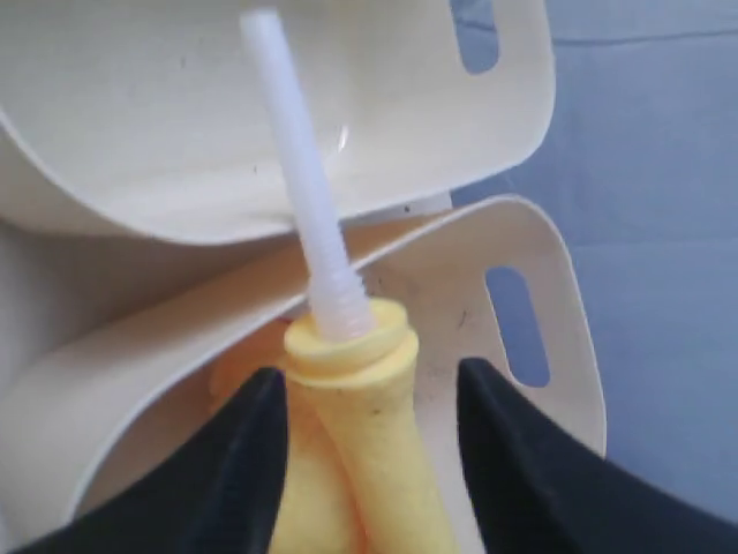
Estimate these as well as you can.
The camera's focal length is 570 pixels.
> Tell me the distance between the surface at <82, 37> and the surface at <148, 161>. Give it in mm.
Approximately 58 mm
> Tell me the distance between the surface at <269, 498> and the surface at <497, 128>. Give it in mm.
Approximately 234 mm
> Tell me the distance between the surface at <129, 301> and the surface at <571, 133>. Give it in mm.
Approximately 371 mm
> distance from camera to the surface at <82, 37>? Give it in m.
Approximately 0.249 m
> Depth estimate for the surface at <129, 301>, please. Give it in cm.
Approximately 26.2 cm
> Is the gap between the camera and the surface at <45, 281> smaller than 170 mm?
No
